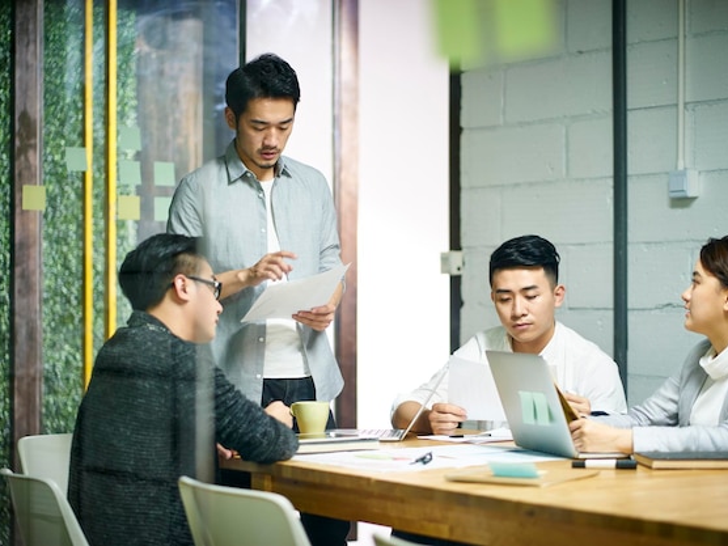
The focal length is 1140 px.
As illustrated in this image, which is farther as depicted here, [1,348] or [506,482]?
[1,348]

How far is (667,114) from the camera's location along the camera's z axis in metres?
3.21

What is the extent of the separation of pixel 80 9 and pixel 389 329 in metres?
1.91

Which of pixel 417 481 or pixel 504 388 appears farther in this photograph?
pixel 504 388

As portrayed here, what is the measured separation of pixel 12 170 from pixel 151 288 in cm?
36

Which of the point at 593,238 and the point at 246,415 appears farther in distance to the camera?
the point at 593,238

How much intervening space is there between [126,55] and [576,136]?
1.56m

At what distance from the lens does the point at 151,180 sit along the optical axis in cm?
240

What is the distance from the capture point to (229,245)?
2.78 meters

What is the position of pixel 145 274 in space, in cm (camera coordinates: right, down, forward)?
(-44, 0, 231)

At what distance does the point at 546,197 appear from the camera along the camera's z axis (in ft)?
11.5

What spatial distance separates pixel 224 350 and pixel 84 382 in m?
0.35

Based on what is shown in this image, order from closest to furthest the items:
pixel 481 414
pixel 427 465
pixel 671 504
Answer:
1. pixel 671 504
2. pixel 427 465
3. pixel 481 414

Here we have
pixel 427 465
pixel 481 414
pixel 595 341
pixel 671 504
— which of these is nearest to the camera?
pixel 671 504

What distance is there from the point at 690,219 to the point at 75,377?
1.74 m

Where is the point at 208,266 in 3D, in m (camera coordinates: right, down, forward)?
(-0.33, -0.01, 2.41)

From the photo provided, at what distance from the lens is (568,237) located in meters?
3.44

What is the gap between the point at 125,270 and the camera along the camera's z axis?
2.35 meters

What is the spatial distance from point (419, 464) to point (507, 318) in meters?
0.91

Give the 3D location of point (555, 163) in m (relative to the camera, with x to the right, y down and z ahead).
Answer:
(0.58, -0.34, 3.48)

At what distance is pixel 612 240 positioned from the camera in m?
3.34

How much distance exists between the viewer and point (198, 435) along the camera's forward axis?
224 cm

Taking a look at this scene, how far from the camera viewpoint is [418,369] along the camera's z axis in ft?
13.0
